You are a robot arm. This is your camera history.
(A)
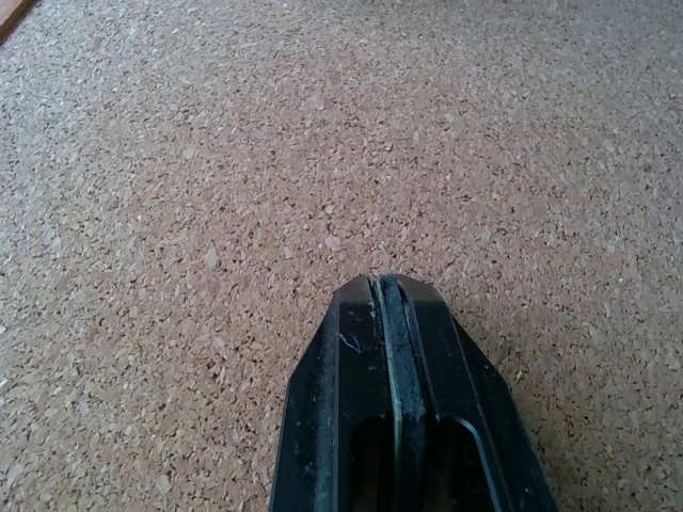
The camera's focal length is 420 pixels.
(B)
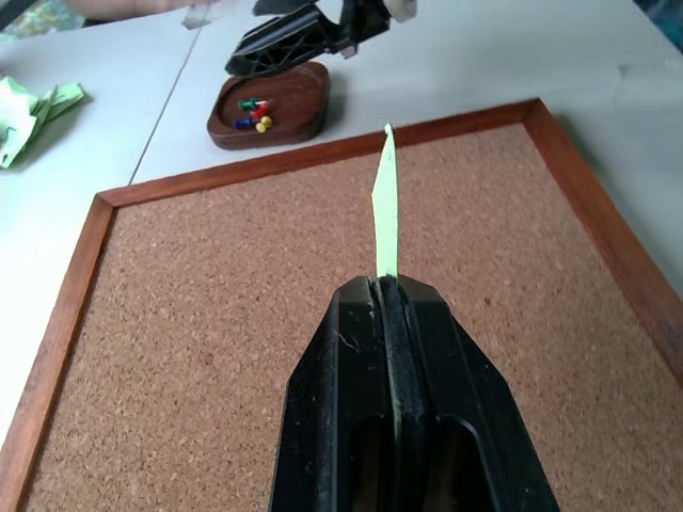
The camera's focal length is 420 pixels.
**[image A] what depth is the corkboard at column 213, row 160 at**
The z-distance from the camera to the corkboard at column 213, row 160 is 13.2cm.

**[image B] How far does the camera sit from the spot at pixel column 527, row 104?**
The spot at pixel column 527, row 104 lies at roughly 25.6cm from the camera.

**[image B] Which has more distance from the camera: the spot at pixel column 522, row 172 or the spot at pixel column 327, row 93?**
Of the spot at pixel column 327, row 93 and the spot at pixel column 522, row 172, the one sitting further away is the spot at pixel column 327, row 93.

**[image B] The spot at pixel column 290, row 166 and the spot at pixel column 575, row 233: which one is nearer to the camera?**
Comparing how far the spot at pixel column 290, row 166 and the spot at pixel column 575, row 233 are from the camera, the nearer is the spot at pixel column 575, row 233.

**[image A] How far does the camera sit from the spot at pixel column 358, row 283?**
From where the picture was taken, the spot at pixel column 358, row 283 is about 9.5cm away.

